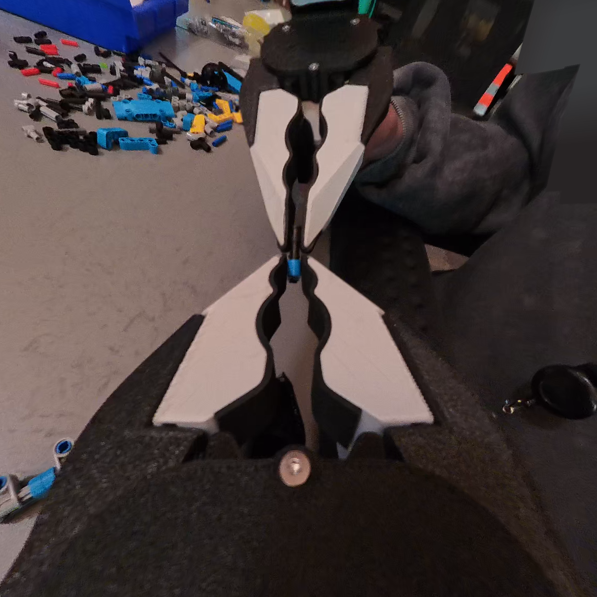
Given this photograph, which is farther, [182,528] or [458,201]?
[458,201]

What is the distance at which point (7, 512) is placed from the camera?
11.4 cm

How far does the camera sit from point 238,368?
0.250 feet

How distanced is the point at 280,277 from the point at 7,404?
146 mm

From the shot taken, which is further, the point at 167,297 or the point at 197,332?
the point at 167,297

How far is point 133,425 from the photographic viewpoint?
0.064m

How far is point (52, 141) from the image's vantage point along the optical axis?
0.231 meters

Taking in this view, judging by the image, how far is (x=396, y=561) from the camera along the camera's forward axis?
44 millimetres

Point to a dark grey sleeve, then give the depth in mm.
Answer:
[437, 149], 248 mm

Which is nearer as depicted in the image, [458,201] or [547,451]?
[547,451]

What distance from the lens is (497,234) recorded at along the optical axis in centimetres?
25.9

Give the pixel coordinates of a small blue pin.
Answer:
(293, 269)

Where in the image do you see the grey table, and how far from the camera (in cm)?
(68, 274), 18.3 cm

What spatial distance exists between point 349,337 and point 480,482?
42 mm

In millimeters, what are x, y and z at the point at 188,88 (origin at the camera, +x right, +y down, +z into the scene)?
(-147, -280, 363)

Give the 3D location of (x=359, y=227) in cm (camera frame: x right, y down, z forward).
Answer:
(5.9, -7.1, 27.4)

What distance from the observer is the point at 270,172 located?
149mm

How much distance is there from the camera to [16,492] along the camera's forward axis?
117 mm

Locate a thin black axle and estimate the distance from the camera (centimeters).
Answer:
[296, 239], 14.6 centimeters

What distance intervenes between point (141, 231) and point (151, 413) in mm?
193

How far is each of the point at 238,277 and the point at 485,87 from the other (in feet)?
4.294
